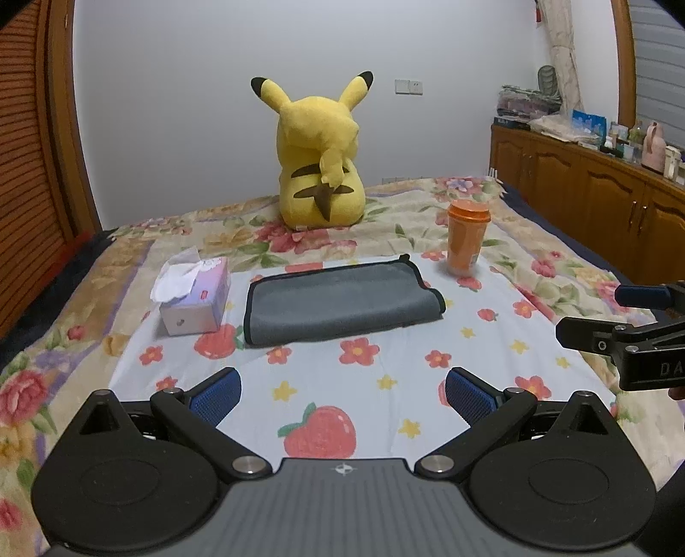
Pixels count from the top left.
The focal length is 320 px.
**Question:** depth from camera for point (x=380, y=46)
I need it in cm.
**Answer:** 136.1 cm

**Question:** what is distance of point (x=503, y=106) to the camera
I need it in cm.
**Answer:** 157.7 cm

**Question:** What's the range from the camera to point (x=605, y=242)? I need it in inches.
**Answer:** 42.0 in

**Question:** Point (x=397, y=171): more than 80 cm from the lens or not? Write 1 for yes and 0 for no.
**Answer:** 1

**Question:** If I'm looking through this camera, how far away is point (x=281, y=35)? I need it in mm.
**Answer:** 1238 mm

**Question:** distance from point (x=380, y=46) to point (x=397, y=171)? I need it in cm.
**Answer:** 78.6 cm

